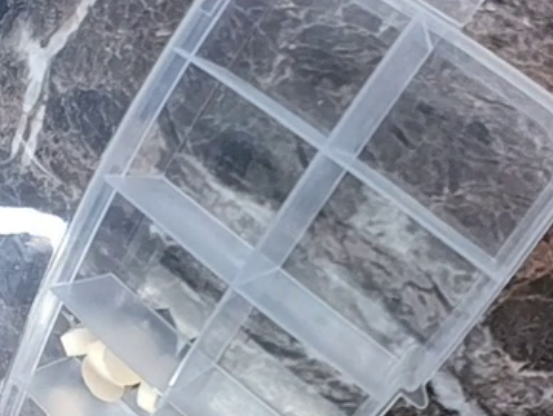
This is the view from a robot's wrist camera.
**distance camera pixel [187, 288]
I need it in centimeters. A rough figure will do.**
11 centimeters

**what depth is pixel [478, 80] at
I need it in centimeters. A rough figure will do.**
9 centimeters

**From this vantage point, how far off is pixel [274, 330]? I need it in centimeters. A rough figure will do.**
10 centimeters

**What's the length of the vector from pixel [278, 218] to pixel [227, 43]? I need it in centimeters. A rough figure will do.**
4 centimeters

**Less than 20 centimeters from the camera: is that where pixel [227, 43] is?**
yes

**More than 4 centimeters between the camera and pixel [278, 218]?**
yes

